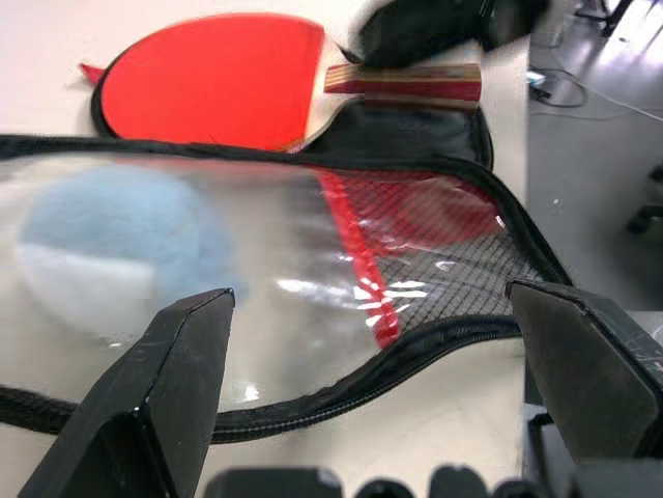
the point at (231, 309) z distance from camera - 10.2 cm
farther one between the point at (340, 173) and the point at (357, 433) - the point at (340, 173)
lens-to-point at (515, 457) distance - 15.2 cm
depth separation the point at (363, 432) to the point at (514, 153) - 11.6 cm
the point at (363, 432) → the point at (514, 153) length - 20.5 cm
